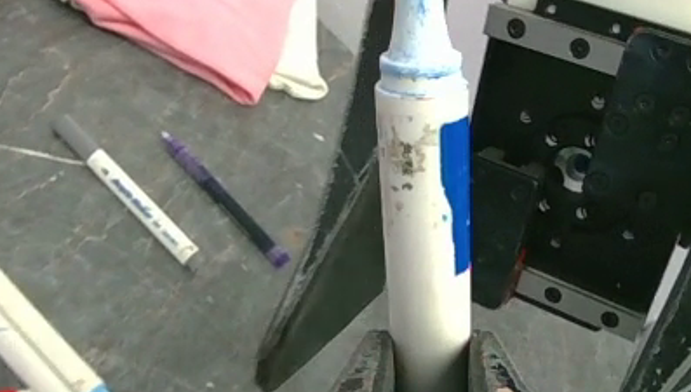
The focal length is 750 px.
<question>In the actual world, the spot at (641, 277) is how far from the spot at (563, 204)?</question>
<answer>3.3 centimeters</answer>
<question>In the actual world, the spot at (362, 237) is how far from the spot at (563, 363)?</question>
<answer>43.4 centimeters</answer>
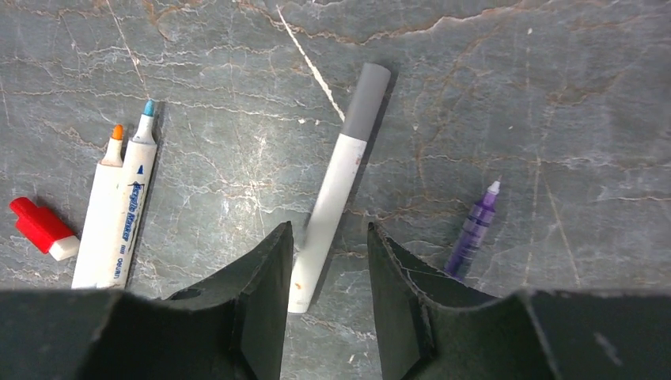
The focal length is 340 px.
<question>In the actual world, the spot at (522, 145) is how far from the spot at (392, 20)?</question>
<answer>7.4 centimeters</answer>
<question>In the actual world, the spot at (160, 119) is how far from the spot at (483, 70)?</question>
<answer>15.0 centimeters</answer>
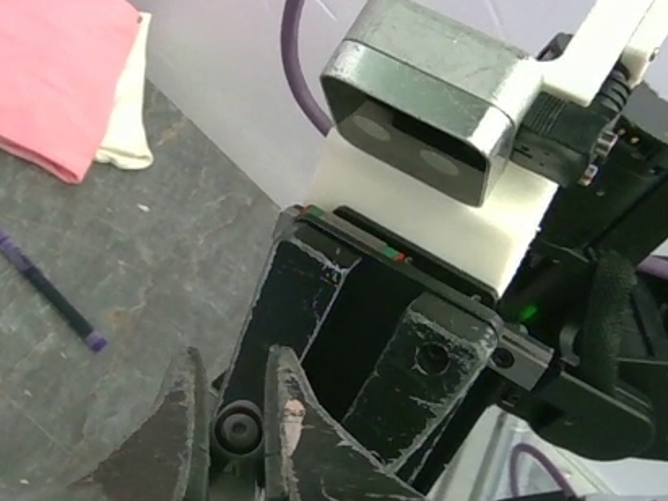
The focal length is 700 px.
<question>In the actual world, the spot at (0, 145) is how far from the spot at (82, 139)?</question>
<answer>6.4 centimeters</answer>
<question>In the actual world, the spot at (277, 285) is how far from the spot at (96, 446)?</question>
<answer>29.9 centimeters</answer>
